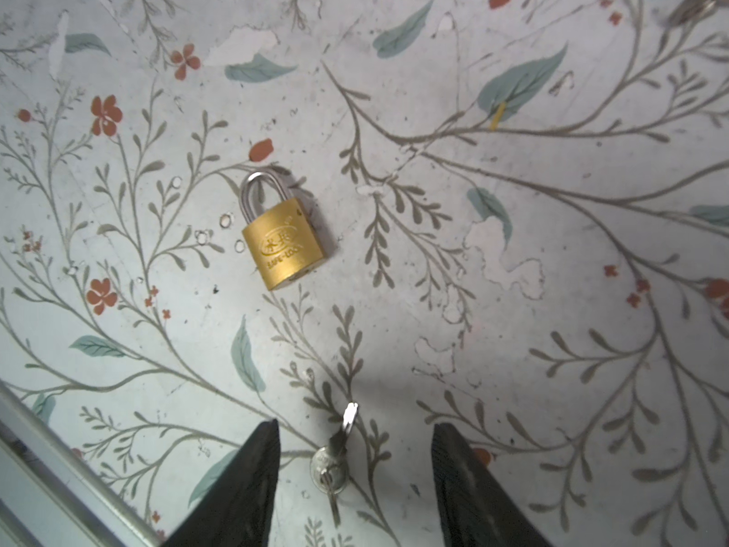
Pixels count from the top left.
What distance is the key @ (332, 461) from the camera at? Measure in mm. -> 115
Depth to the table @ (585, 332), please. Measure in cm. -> 10.0
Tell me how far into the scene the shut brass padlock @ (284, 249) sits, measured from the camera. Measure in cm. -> 10.7
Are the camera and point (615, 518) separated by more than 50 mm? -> Yes.
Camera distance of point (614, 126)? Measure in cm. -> 9.9
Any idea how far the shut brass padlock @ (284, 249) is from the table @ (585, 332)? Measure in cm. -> 10.3
